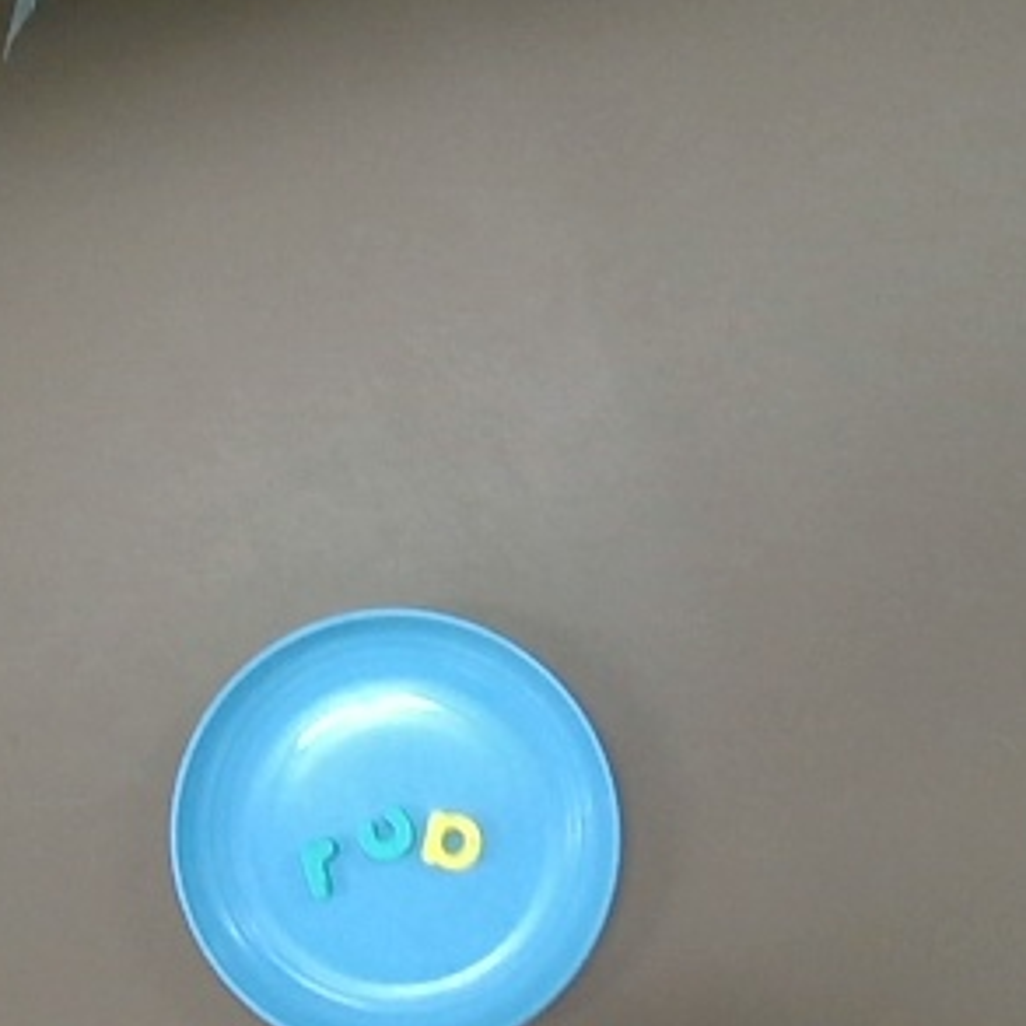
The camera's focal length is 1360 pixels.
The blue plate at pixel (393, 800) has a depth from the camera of 613 mm.
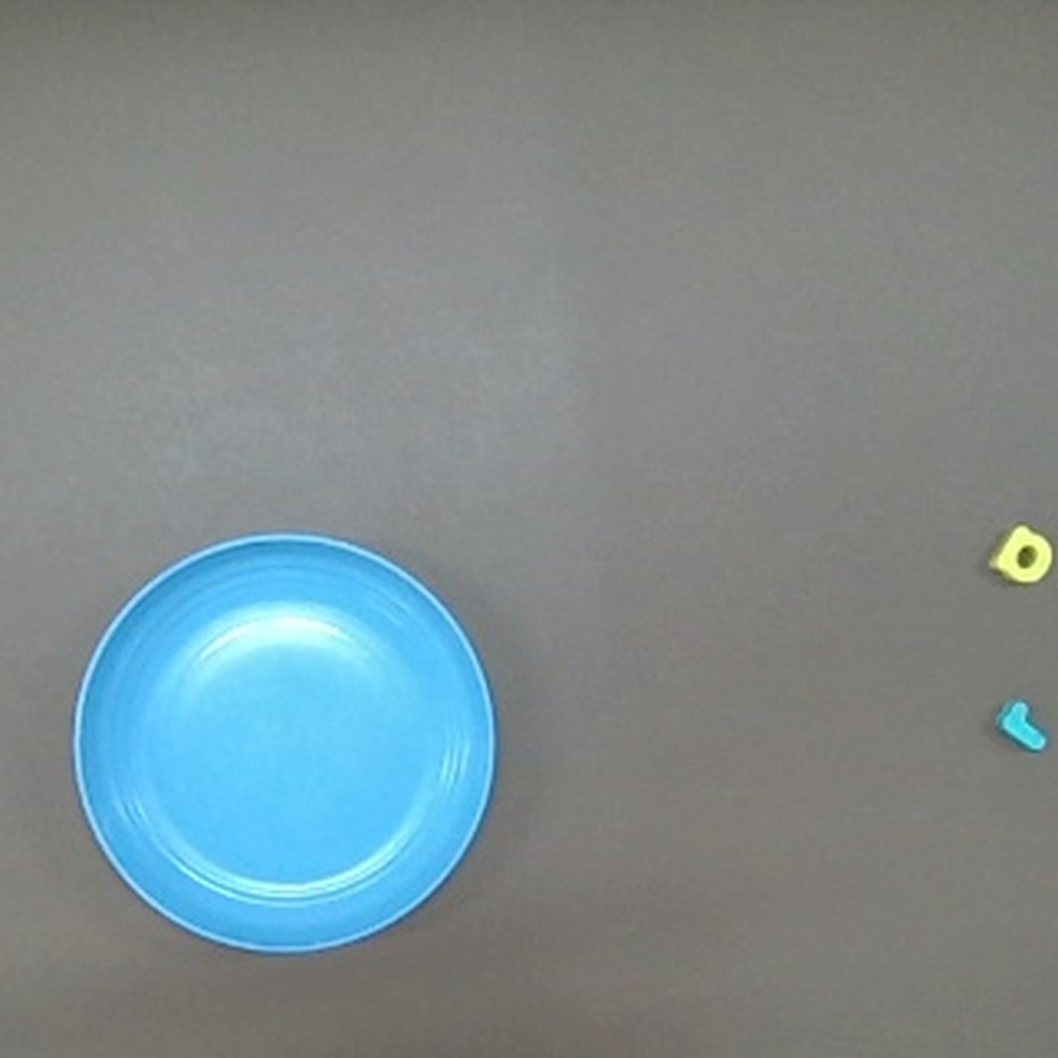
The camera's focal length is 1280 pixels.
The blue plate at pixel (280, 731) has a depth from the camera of 617 mm.
